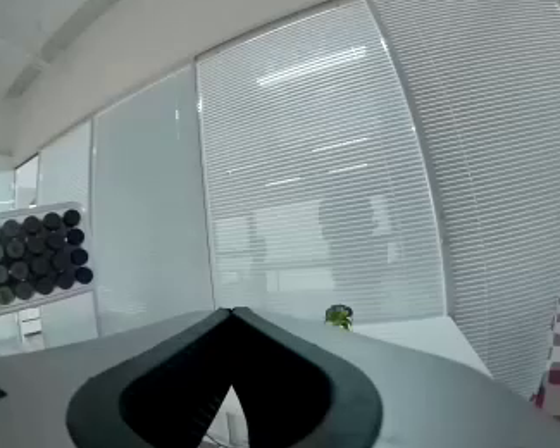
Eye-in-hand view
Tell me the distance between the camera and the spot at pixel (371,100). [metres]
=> 1.032 metres.
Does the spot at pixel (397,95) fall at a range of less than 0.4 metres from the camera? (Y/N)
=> N
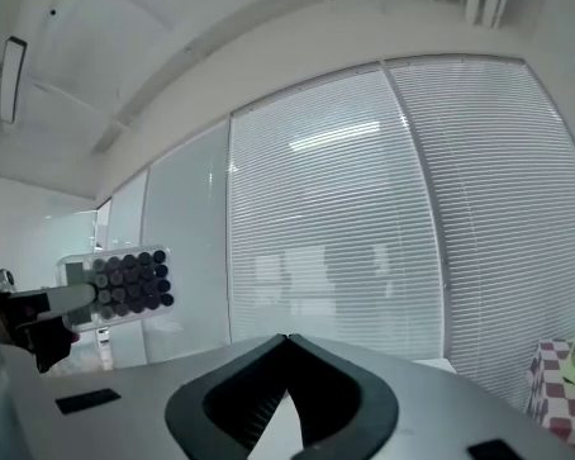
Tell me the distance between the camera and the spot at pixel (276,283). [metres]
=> 0.903 metres.
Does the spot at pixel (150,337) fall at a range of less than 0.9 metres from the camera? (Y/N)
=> N
